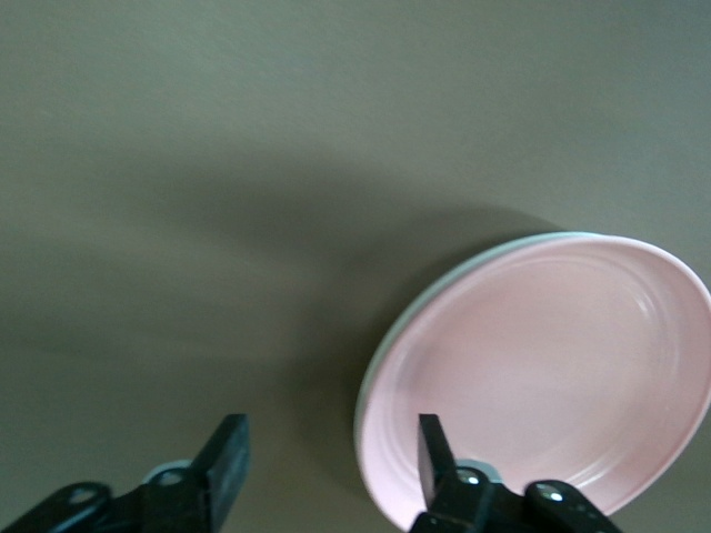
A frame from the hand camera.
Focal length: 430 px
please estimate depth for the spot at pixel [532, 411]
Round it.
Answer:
around 0.26 m
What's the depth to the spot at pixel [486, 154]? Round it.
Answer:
around 0.21 m
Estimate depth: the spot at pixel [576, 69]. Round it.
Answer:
around 0.20 m
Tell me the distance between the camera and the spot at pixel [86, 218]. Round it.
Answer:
around 0.19 m
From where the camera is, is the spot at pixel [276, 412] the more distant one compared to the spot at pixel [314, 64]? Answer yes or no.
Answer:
yes
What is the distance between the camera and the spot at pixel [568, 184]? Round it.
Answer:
around 0.22 m
